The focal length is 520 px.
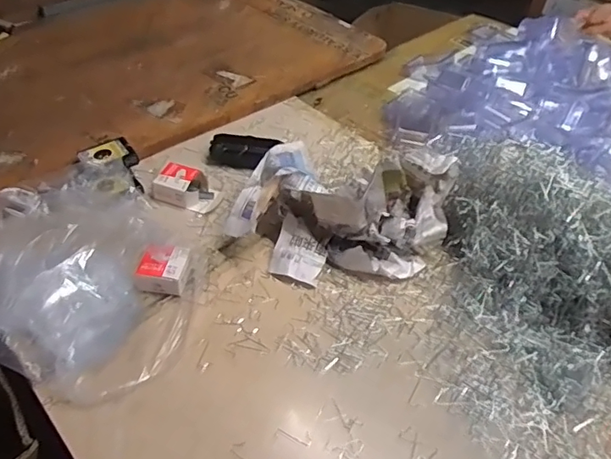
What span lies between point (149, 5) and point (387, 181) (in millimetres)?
785

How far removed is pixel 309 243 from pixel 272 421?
220 mm

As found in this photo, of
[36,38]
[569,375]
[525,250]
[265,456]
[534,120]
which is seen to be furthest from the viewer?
[36,38]

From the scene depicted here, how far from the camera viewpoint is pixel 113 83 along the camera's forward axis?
34.07 inches

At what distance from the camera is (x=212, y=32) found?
1020 mm

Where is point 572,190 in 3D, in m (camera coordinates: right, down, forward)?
(0.277, -0.041, 0.565)

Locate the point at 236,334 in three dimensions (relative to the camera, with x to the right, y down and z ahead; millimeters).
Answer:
(-77, 116, 562)

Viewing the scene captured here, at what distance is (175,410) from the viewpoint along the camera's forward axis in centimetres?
49.4

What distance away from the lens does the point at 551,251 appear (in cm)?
58.0

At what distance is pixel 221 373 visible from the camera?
0.528 m

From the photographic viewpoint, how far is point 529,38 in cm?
91.6

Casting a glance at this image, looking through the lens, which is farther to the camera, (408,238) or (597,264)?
(408,238)

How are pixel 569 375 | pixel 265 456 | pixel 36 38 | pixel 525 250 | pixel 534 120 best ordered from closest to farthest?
pixel 265 456, pixel 569 375, pixel 525 250, pixel 534 120, pixel 36 38

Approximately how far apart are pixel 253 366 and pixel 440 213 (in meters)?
0.290

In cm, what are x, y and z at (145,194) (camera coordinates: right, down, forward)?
(-22.3, -4.8, 70.0)

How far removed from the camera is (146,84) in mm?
872

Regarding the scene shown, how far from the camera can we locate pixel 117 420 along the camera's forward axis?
0.479 m

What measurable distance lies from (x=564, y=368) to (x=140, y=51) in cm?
85.1

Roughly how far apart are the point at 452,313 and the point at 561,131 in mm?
377

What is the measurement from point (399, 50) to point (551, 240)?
0.601 m

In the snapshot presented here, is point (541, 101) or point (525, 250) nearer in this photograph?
point (525, 250)

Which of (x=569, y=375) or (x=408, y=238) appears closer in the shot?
(x=569, y=375)

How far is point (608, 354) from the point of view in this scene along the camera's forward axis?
1.801ft
